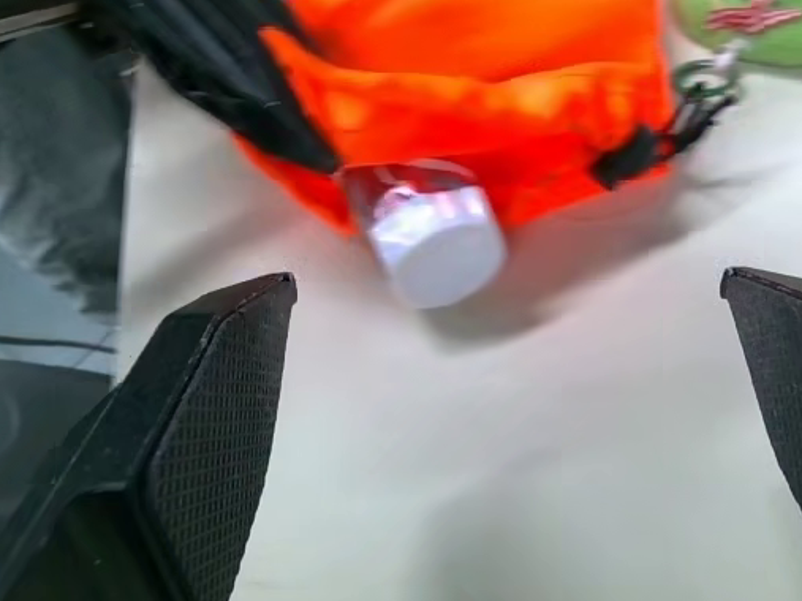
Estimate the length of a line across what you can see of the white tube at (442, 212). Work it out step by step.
True size ~ 3.2 cm
Edge pixels: (373, 251), (484, 190)
Size in pixels = sqrt((484 - 373)**2 + (251 - 190)**2) = 127 px
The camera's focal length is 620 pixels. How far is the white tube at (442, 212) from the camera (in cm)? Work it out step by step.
Depth = focal length * true size / size in pixels = 620 * 3.2 / 127 = 15.6 cm
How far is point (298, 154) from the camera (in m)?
0.142
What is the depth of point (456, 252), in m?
0.157
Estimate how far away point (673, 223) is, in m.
0.194
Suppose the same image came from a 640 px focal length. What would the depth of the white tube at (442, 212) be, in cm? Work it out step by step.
Depth = focal length * true size / size in pixels = 640 * 3.2 / 127 = 16.1 cm
